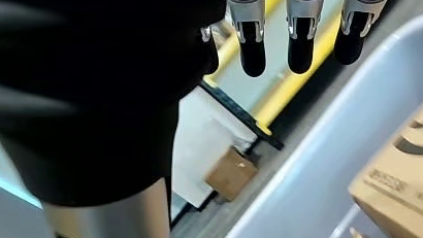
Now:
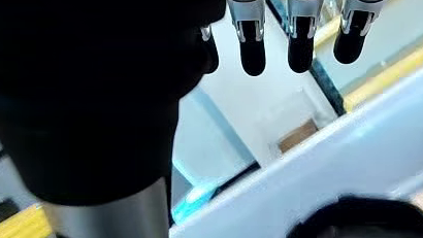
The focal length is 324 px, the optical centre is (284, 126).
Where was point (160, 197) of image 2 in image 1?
on the gripper
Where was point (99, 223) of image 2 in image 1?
on the gripper
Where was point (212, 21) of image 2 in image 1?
on the gripper
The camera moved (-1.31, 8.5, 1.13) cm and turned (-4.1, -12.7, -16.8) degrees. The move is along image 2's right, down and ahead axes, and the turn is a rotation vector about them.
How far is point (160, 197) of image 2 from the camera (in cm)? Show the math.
Match in image 1: it moves with the camera, so can't triangulate
Depth ≈ 7.2 cm
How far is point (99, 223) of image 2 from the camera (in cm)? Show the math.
Match in image 1: it moves with the camera, so can't triangulate
Depth ≈ 6.5 cm
